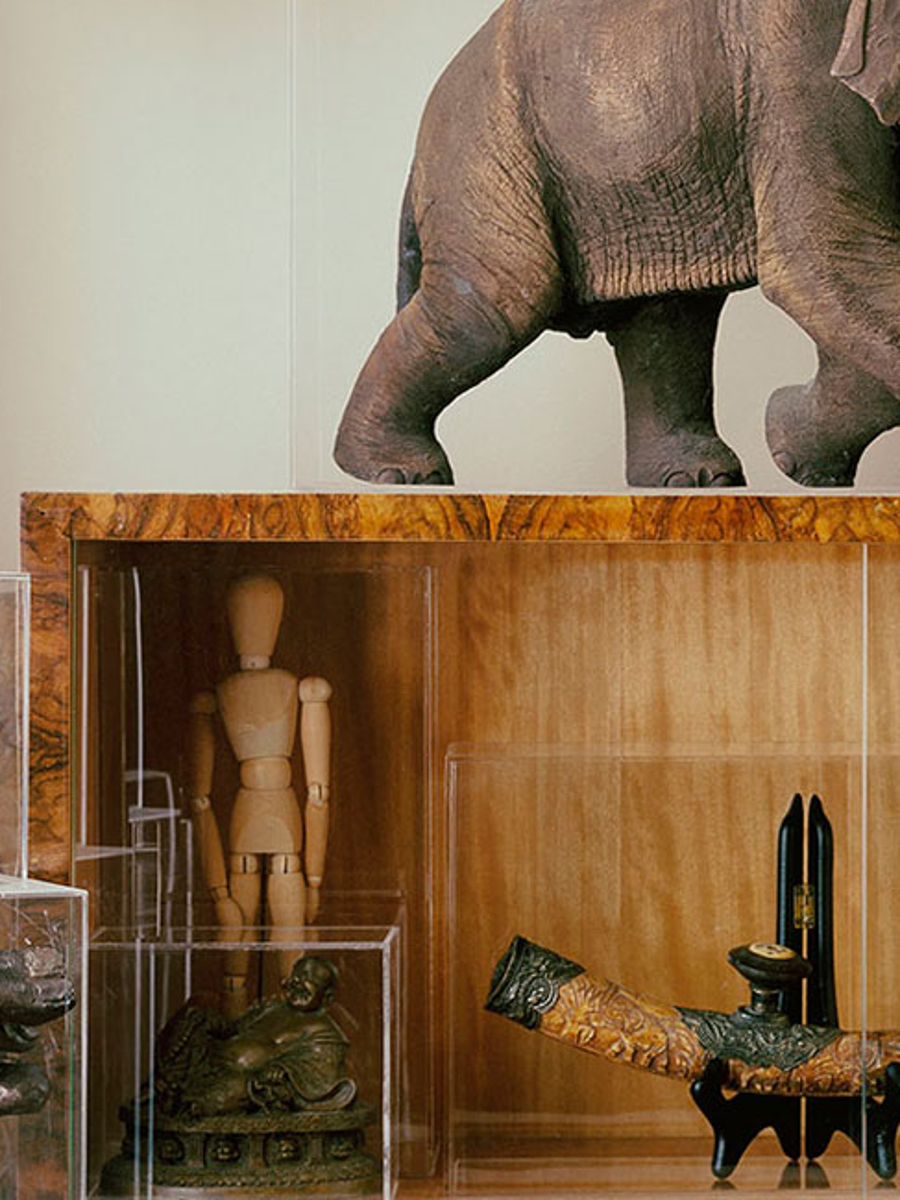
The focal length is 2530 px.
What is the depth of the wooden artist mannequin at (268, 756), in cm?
131.4
